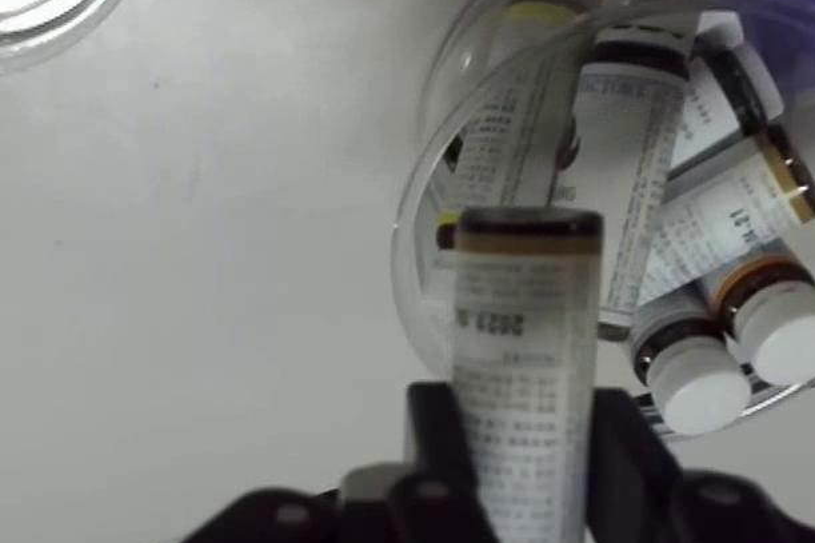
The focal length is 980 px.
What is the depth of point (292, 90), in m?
0.270
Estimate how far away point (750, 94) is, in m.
0.215
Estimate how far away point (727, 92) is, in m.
0.210
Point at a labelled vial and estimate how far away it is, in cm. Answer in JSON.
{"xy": [523, 370], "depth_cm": 15.5}
